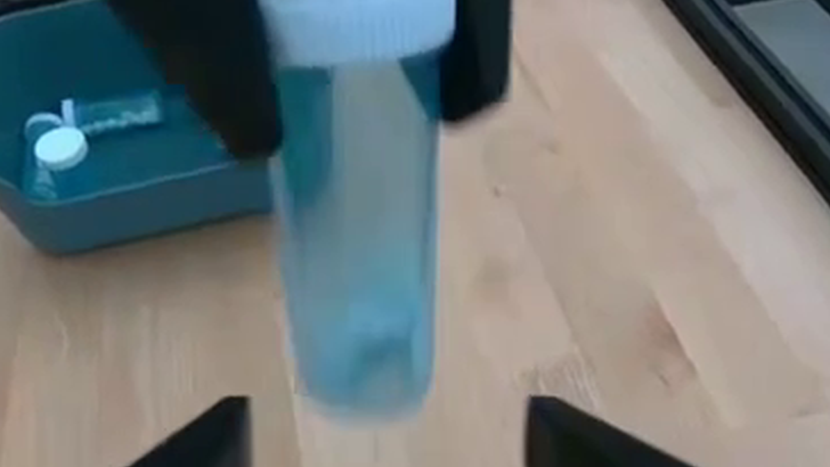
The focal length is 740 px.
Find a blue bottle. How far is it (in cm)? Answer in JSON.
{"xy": [354, 1], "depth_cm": 7.2}
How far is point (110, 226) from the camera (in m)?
0.401
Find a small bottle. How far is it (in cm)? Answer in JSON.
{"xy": [55, 149], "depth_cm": 38.5}
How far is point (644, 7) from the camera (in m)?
0.512
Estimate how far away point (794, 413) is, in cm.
32.1
